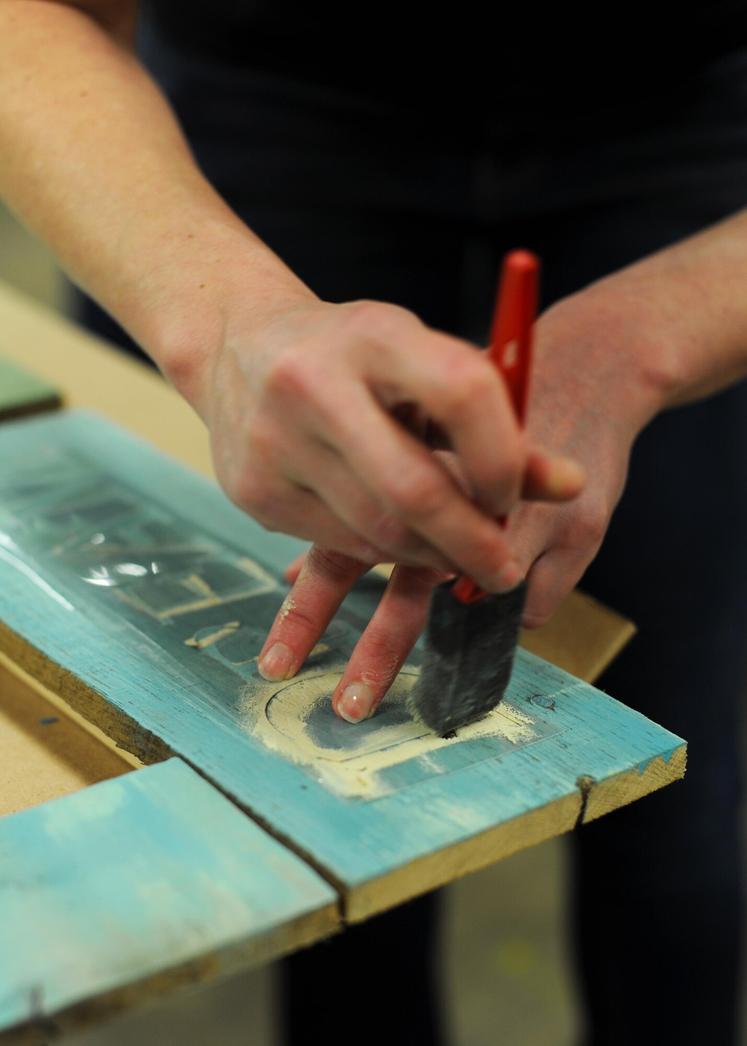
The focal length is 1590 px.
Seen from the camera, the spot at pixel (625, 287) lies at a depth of 67 centimetres.
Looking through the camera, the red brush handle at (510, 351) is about 50 centimetres away.
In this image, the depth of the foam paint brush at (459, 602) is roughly 53 centimetres.
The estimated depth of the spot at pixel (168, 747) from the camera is 55 centimetres.
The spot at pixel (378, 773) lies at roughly 54 centimetres from the camera.
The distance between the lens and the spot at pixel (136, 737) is 56 centimetres.
